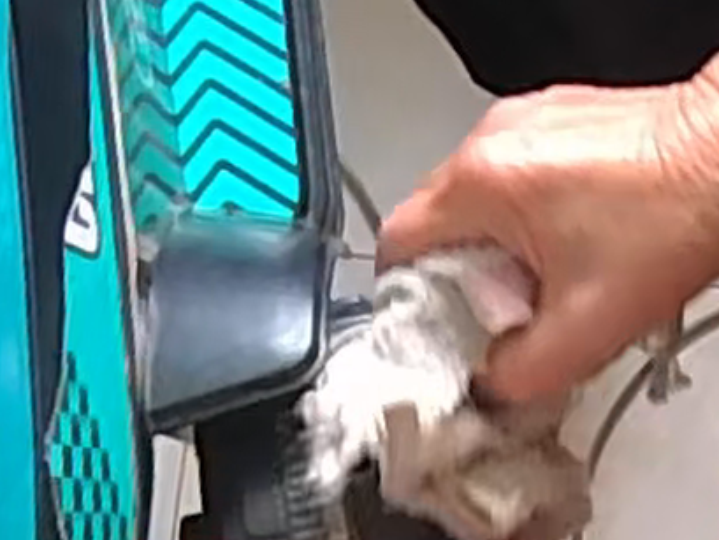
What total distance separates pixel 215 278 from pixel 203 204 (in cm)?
5.6

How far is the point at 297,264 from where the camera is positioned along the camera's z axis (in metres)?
0.446

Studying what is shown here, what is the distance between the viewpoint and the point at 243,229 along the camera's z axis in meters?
0.463

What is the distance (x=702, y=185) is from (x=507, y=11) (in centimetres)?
17.9

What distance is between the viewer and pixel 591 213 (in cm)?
35.8

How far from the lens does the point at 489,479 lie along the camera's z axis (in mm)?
388

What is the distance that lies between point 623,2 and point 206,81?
0.489ft

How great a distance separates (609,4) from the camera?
0.468 metres

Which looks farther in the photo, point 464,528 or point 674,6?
point 674,6

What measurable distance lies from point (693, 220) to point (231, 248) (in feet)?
0.529

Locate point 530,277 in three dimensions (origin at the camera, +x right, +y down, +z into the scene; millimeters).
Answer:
(47, 2, 374)

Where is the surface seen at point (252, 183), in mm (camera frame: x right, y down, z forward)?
(-37, -30, 483)

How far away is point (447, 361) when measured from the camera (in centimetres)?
37.6

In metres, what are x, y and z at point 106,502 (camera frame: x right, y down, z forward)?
(-0.062, 0.057, 0.355)

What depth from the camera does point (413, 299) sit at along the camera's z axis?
38.2 centimetres

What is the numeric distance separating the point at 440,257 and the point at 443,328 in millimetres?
19

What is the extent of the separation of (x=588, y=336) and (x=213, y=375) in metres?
0.104

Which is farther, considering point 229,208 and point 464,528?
point 229,208

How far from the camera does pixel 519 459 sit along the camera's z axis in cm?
39.2

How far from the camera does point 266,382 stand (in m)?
0.387
